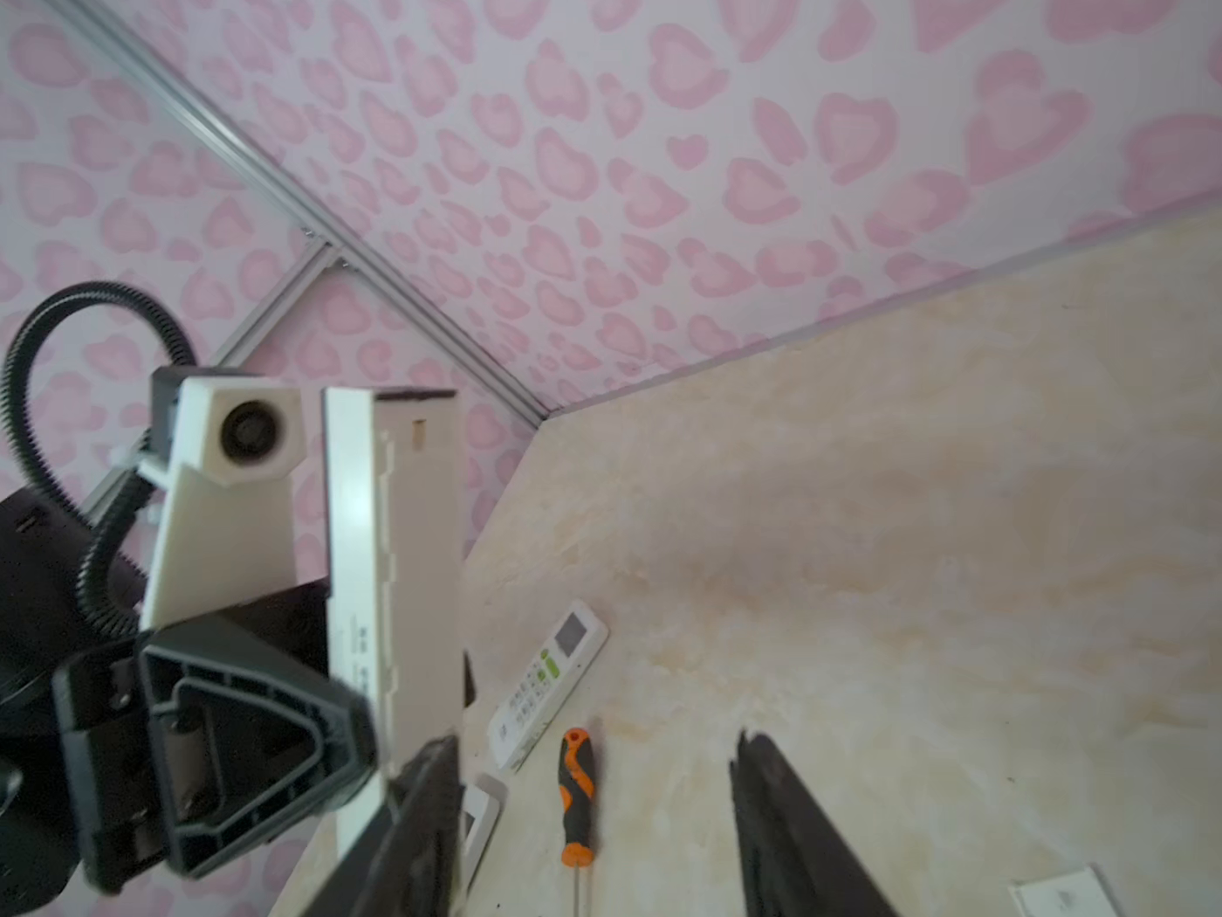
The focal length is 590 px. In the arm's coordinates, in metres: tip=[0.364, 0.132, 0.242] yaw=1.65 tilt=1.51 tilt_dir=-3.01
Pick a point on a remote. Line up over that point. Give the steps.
Remote: at (520, 720)
Going straight down, the gripper lands: below the picture
Error right in the picture ≈ -0.289 m
Error up in the picture ≈ 0.252 m
Picture right, in the arm's axes = (cos(yaw), sin(yaw)) = (cos(1.65), sin(1.65)) = (-0.079, 0.997)
Picture up, in the arm's axes = (-sin(yaw), cos(yaw)) = (-0.997, -0.079)
Move = error right × picture right + error up × picture up = -0.289 × (-0.079, 0.997) + 0.252 × (-0.997, -0.079) = (-0.228, -0.308) m
New position = tip + move = (0.364, 0.132) + (-0.228, -0.308) = (0.136, -0.176) m
Distance to move = √((-0.228)² + (-0.308)²) = 0.383 m
Lined up already (within 0.02 m)? 0.383 ≥ 0.02, so no
